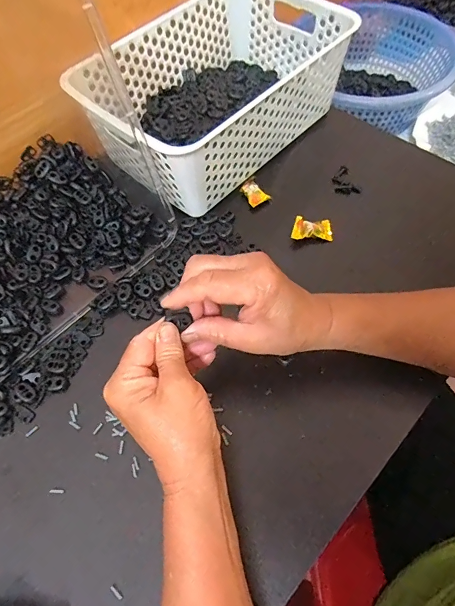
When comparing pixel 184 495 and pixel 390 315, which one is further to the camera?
pixel 390 315

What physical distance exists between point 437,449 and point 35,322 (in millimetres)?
467

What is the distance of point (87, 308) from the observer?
399 millimetres

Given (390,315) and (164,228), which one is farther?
(164,228)

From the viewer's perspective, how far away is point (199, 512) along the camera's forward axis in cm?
23.9

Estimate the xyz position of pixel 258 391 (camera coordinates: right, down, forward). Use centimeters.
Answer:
(3.8, 10.9, 46.8)

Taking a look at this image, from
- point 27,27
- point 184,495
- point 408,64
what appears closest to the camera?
point 184,495

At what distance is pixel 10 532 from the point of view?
303 millimetres

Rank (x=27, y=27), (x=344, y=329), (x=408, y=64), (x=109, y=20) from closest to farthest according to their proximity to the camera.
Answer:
(x=344, y=329) < (x=27, y=27) < (x=109, y=20) < (x=408, y=64)

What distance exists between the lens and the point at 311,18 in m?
0.481

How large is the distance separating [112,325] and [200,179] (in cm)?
17.9

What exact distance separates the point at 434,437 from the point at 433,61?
61.5cm

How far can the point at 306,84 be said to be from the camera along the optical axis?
1.434ft

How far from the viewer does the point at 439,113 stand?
2.127ft

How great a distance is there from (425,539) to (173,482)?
0.361 m

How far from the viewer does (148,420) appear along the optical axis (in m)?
0.241

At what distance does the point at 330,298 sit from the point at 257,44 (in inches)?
17.88

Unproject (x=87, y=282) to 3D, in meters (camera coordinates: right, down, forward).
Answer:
(-0.152, -0.022, 0.412)

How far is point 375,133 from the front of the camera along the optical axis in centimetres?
51.9

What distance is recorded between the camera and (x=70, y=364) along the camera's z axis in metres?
0.372

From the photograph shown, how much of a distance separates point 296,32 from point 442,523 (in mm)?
635

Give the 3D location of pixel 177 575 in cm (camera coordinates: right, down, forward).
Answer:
(-3.0, 16.7, 23.2)

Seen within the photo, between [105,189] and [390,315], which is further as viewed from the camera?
[105,189]
